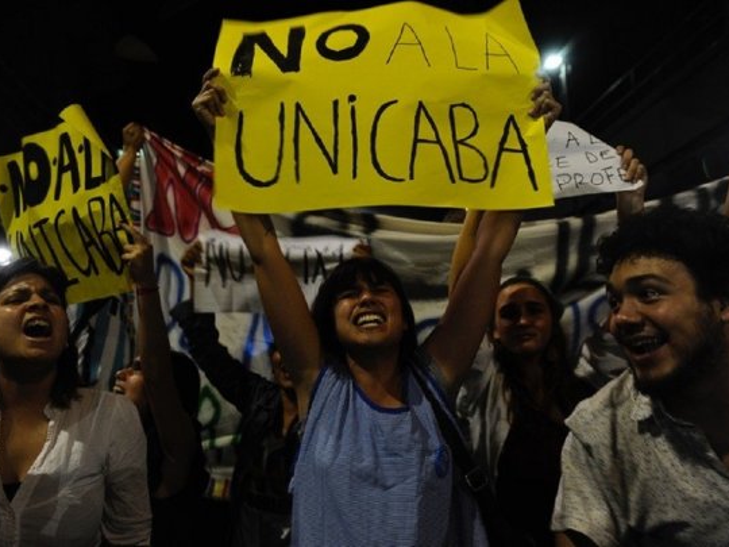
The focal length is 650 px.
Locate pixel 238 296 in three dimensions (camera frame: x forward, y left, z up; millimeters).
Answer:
(2850, 553, -101)

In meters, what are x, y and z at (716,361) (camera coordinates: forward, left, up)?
(1.29, -0.68, -0.17)

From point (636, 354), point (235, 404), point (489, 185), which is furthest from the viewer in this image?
point (235, 404)

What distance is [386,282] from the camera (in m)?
1.73

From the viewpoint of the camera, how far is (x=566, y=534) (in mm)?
1375

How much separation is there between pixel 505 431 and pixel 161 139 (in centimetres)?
200

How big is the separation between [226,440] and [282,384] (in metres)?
0.72

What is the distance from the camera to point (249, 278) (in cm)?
289

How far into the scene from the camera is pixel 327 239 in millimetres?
3003

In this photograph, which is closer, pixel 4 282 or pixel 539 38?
pixel 4 282

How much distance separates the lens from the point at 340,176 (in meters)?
1.67

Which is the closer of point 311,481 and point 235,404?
point 311,481

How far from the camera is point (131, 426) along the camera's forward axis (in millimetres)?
1766

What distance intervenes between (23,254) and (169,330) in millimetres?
739

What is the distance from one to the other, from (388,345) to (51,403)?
91 cm

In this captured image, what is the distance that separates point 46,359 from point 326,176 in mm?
877

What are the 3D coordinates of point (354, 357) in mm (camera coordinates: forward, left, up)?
(1654, 26, -212)

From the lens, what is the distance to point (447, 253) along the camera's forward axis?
2952 mm

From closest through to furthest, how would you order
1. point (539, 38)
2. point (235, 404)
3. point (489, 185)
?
point (489, 185) → point (235, 404) → point (539, 38)

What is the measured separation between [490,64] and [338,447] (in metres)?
1.10

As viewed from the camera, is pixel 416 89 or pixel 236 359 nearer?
pixel 416 89

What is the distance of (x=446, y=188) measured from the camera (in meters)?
1.68

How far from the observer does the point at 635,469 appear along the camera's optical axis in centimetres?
132
